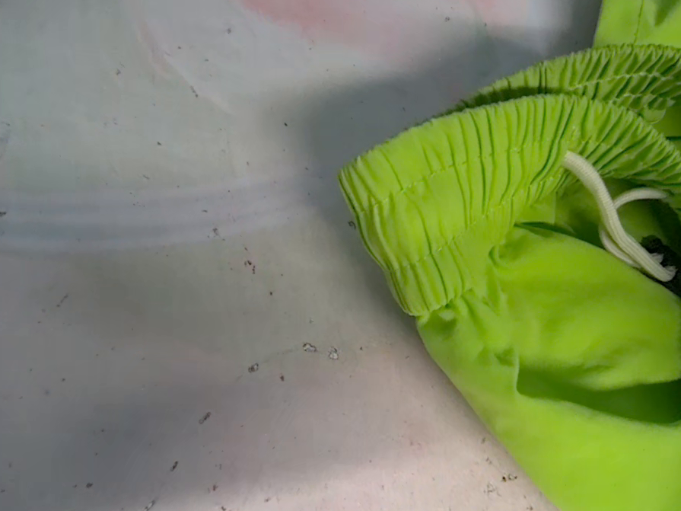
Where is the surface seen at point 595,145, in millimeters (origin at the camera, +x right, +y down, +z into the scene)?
(87, -33, 180)

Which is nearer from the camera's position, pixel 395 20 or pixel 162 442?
pixel 162 442

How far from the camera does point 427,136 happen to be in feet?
0.535

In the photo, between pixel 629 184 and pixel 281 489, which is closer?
pixel 281 489

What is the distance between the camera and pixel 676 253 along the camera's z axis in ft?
0.670

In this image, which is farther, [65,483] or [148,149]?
[148,149]

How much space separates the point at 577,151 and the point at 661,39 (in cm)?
10.2

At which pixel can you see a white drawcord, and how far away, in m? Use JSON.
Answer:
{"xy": [609, 214], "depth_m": 0.187}

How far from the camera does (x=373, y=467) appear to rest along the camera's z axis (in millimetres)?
178

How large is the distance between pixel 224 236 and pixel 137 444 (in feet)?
0.236

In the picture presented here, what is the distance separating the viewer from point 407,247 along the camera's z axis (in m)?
0.165

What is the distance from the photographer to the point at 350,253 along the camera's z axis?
20.0cm

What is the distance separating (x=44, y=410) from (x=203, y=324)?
0.174 ft

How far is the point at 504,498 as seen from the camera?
188 millimetres

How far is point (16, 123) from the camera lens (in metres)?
0.182

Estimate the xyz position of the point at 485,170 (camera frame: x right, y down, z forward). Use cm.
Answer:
(4.7, -2.4, 17.0)

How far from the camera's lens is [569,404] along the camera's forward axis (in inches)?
6.69

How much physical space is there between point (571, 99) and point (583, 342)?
81 millimetres
